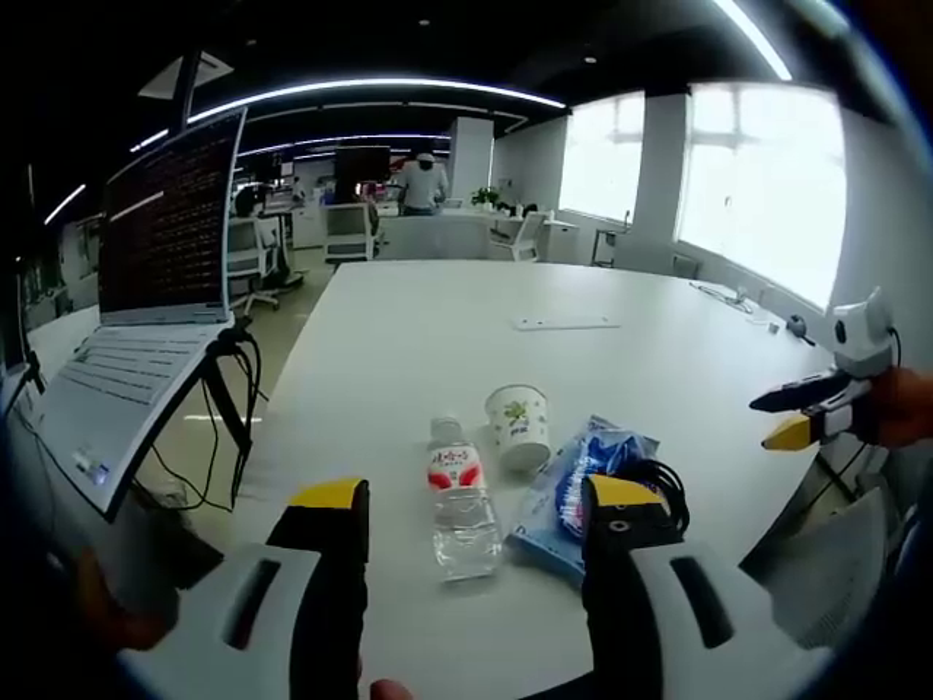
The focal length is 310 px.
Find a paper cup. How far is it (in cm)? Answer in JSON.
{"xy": [518, 426], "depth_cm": 30.3}
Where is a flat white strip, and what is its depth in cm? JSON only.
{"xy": [566, 323], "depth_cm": 68.7}
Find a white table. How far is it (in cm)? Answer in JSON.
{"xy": [438, 314], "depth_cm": 66.9}
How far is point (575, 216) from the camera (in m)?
3.896
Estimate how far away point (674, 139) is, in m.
2.070
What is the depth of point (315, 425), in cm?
34.2
